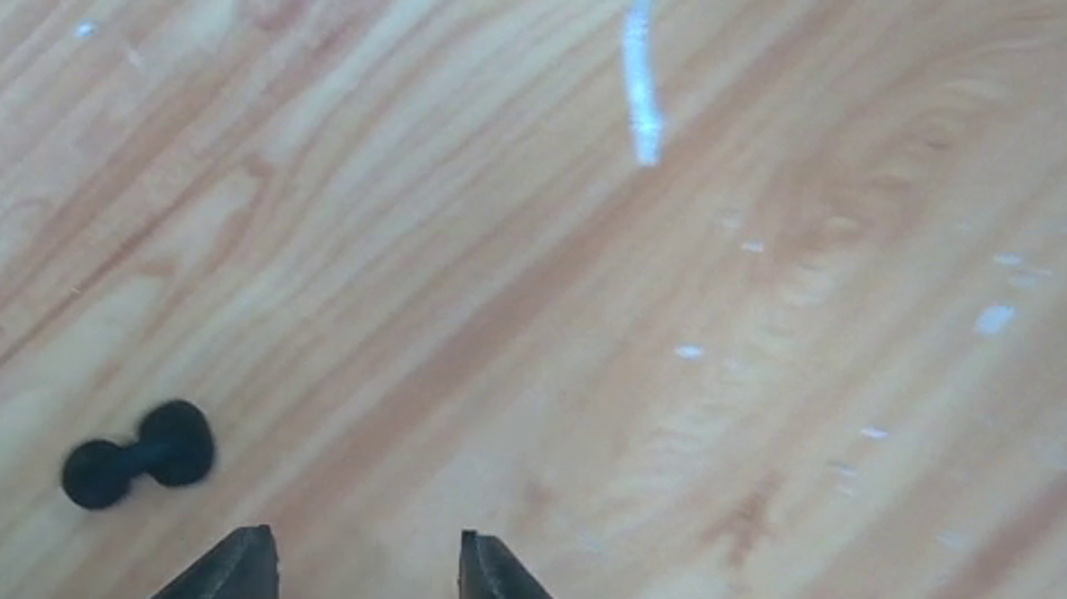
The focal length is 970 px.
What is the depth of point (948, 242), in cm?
21.3
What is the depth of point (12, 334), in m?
0.165
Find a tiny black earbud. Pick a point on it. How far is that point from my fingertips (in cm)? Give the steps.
Where the fingertips would meet: at (363, 562), depth ≈ 14.9 cm
Tiny black earbud: at (169, 456), depth ≈ 17.7 cm
Forward = object depth - fingertip depth = 17.7 - 14.9 = 2.8 cm
Right of the fingertips ≈ -3.7 cm
Down from the fingertips ≈ -1.6 cm
Straight-line distance = √(forward² + right² + down²) = √(2.8² + (-3.7)² + (-1.6)²) = 4.9 cm
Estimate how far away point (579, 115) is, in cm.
18.2
